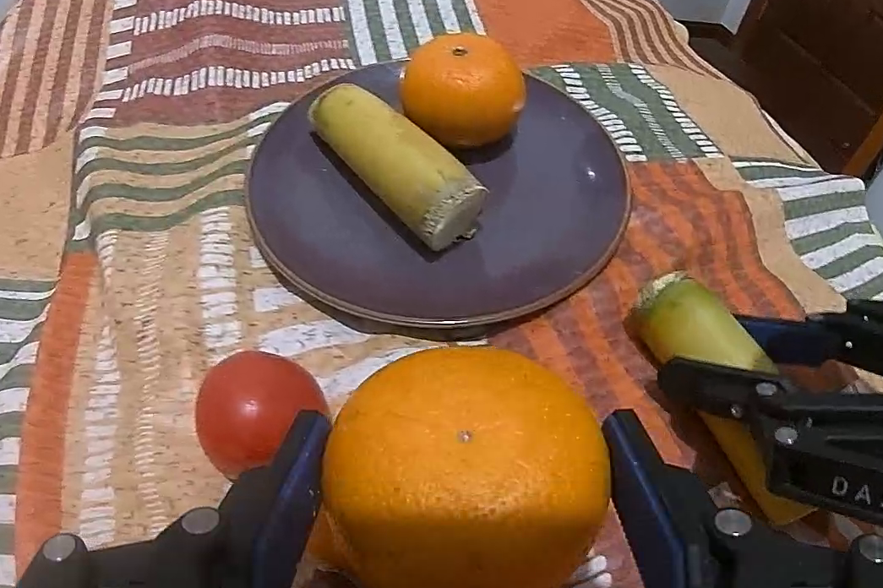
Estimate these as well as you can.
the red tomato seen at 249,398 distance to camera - 148mm
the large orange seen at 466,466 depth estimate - 89mm
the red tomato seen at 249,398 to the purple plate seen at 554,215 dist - 167mm
